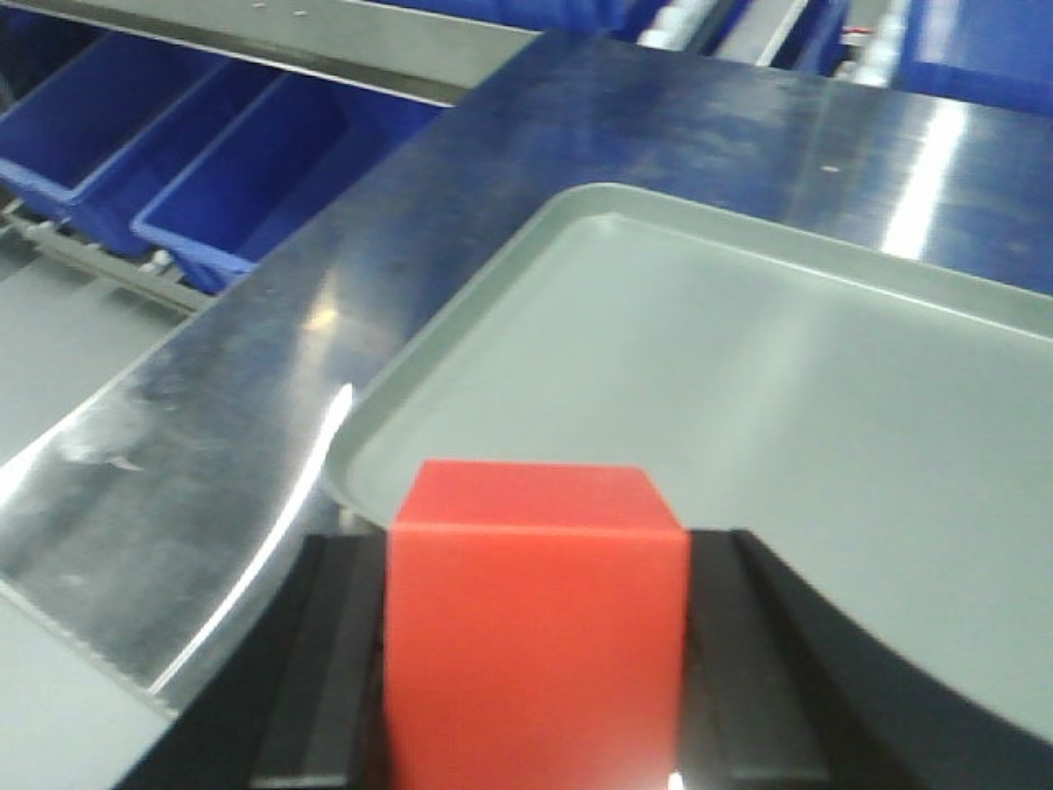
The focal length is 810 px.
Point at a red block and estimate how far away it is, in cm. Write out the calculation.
Pixel: (538, 576)
Edge pixels: (385, 623), (683, 635)
Span in the image = sqrt((683 - 385)^2 + (635 - 623)^2) = 298 px
True span: about 3.4 cm
Distance = focal length * true span / span in the image = 810 * 3.4 / 298 = 9.2 cm
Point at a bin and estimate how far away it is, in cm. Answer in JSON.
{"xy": [308, 135], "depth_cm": 135.9}
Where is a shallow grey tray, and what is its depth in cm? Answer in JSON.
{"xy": [834, 399], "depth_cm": 35.1}
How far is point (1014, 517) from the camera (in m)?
0.304
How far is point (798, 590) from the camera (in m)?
0.094
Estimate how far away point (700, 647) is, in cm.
8.8
